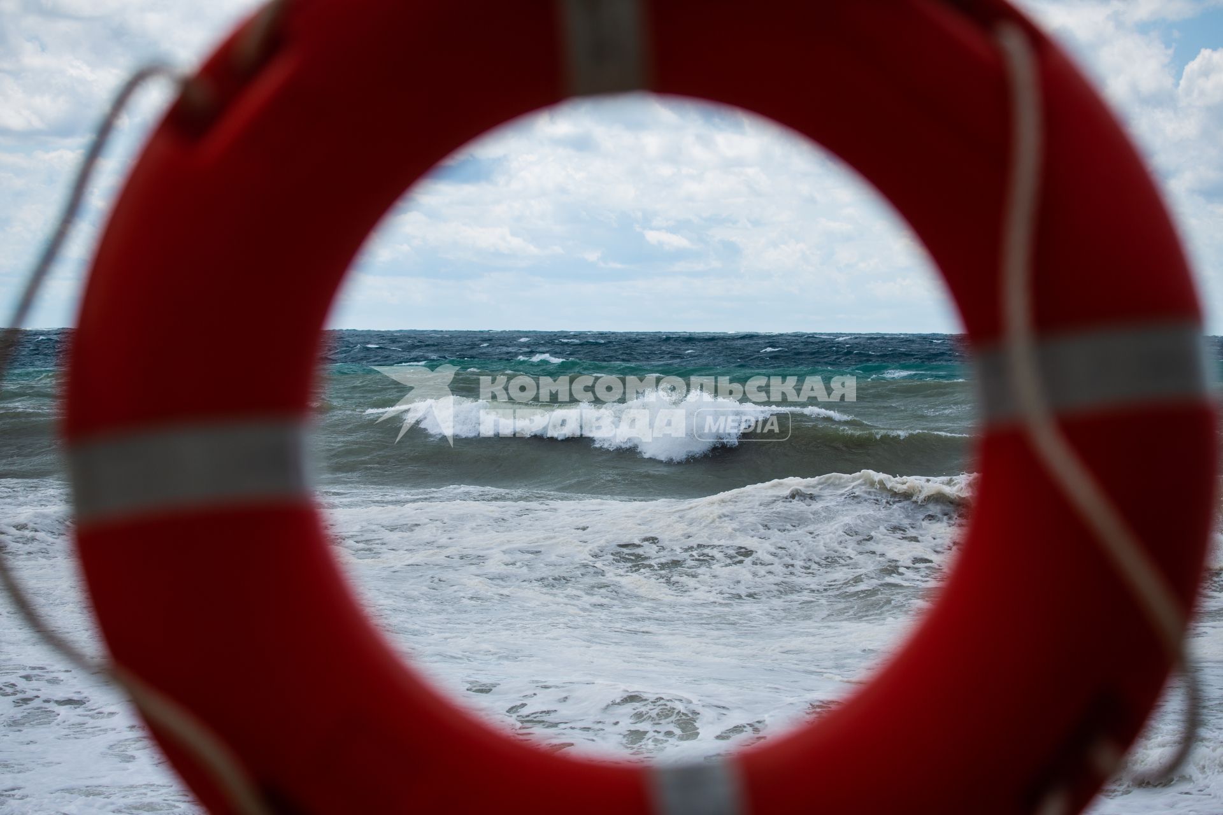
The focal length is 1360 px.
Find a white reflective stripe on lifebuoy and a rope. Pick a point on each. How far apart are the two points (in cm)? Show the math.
White reflective stripe on lifebuoy: pixel (1103, 369), depth ≈ 85.8 cm
Rope: pixel (1039, 407), depth ≈ 83.4 cm
Offset in the image plane ≈ 5.3 cm
Depth offset = 85.8 - 83.4 = 2.4 cm
Straight-line distance = sqrt(offset in the image plane^2 + depth offset^2) = sqrt(5.3^2 + 2.4^2) = 5.8 cm
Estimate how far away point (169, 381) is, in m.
0.853
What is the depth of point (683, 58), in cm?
90.1
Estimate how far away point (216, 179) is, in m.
0.860
